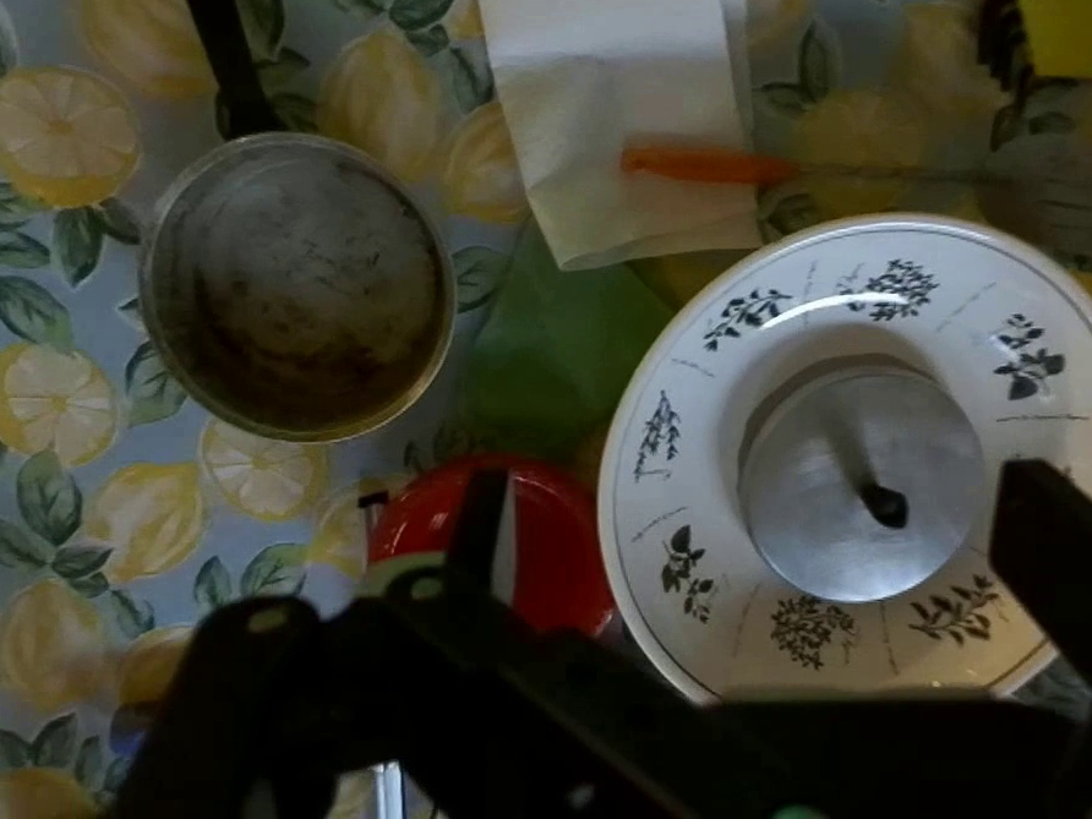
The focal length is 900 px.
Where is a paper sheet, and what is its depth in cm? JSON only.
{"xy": [605, 72], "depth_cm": 50.9}
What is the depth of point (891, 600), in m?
0.583
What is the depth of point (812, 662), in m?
0.569
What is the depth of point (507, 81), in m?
0.506
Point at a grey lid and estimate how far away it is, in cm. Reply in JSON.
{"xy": [844, 524], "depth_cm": 53.7}
